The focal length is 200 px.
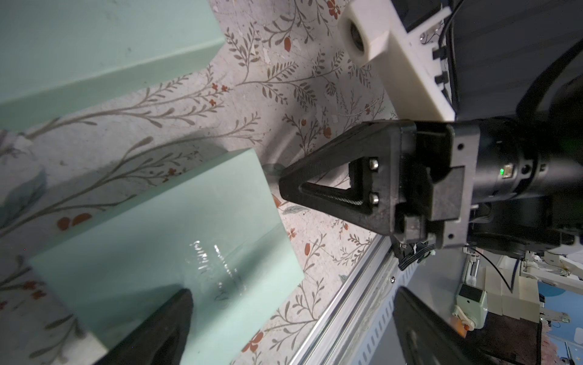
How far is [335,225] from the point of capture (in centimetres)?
22.0

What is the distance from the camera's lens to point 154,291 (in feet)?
0.284

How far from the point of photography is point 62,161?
0.093 m

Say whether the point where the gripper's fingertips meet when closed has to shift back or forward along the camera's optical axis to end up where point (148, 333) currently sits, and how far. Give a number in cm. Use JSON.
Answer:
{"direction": "back", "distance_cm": 2.7}

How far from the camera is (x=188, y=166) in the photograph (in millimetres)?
126

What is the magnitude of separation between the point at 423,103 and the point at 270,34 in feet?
0.399

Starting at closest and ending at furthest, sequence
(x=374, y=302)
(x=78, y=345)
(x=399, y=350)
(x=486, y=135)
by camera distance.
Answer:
(x=78, y=345)
(x=486, y=135)
(x=374, y=302)
(x=399, y=350)

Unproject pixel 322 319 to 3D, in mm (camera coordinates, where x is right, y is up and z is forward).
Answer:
(32, -132, 211)

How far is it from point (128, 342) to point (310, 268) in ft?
0.503

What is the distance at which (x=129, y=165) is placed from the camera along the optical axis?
4.26 inches

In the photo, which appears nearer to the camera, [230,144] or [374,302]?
[230,144]

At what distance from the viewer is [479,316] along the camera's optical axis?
51.3 cm

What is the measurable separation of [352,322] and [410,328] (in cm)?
19.7

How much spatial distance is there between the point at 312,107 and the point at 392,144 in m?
0.100

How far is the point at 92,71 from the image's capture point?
7.3cm

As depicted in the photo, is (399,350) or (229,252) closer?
(229,252)

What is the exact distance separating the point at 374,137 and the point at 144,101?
127 millimetres

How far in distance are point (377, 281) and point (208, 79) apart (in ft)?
0.976

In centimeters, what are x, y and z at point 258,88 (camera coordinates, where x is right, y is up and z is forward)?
(-2.4, 6.7, 15.5)

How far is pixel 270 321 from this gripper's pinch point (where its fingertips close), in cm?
9.6

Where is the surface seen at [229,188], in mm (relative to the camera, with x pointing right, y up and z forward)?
(-32, -3, 106)

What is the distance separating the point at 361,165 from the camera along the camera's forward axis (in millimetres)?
132

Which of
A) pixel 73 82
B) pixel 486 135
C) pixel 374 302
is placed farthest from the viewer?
pixel 374 302

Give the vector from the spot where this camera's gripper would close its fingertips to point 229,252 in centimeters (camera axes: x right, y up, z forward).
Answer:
(-3.2, 1.6, 1.2)

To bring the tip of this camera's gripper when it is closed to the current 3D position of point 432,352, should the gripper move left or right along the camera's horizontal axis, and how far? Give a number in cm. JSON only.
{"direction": "right", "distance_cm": 4.8}

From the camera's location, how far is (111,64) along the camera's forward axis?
76mm

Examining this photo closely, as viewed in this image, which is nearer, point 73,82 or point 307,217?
point 73,82
